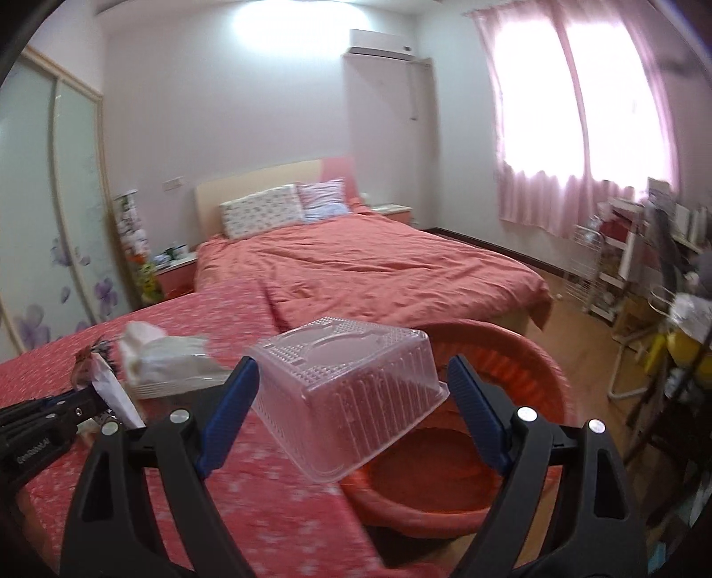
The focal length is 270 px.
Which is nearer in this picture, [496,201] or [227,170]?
[227,170]

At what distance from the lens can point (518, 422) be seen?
0.062m

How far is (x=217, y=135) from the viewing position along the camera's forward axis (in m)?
1.934

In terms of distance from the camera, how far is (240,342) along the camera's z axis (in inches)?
13.89

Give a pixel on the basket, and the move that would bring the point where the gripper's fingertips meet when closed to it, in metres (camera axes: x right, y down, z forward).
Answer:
(524, 356), offset (0.212, 0.046, 0.159)

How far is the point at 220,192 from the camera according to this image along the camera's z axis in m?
2.061

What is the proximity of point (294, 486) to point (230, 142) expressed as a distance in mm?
2595

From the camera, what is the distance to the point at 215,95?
1769mm

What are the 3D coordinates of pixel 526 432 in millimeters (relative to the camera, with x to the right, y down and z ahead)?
(48, 39, 57)

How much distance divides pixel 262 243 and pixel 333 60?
2079 millimetres

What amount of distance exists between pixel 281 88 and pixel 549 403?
284.9 centimetres

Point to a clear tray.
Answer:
[352,391]

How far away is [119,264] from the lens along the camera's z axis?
1.783m

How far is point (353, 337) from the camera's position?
0.120 m

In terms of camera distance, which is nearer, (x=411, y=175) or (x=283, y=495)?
(x=283, y=495)

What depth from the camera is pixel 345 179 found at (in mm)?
2515

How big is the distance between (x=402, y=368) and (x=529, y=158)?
2.583 meters

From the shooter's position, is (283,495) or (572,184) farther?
(572,184)

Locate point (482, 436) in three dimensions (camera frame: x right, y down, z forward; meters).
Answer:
(0.040, 0.046, 0.070)
